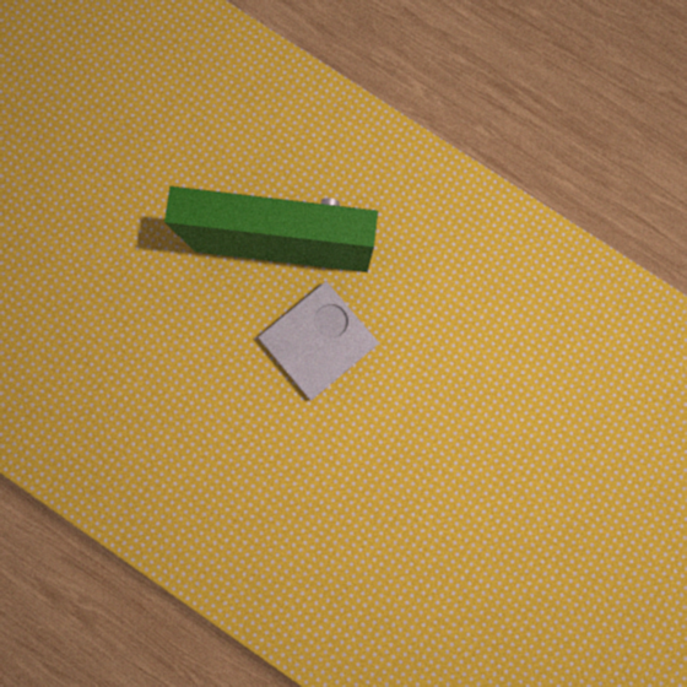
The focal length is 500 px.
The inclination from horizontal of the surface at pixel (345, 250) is 90 deg.
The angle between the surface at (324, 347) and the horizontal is 0 deg.
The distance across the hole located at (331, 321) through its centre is 0.041 metres.
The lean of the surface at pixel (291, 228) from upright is 90 deg.
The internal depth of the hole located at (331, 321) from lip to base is 0.006 metres.
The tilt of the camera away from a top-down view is 6 deg.
